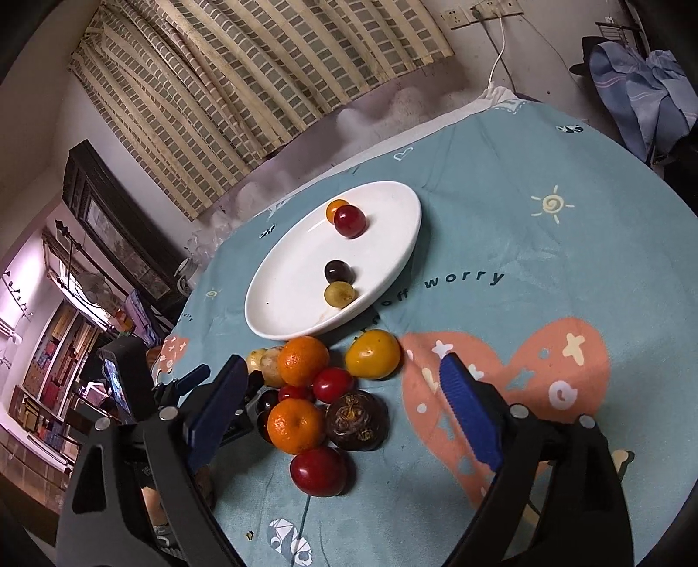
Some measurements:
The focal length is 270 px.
the yellow fruit at (374, 355) breadth ... 37 mm
Euclidean distance the yellow fruit at (374, 355) to the white oval plate at (284, 302) ... 193 mm
the white oval plate z distance from camera ... 349 mm
farther object (the dark cherry-like fruit at (318, 471) | the yellow fruit at (374, 355)) ... the yellow fruit
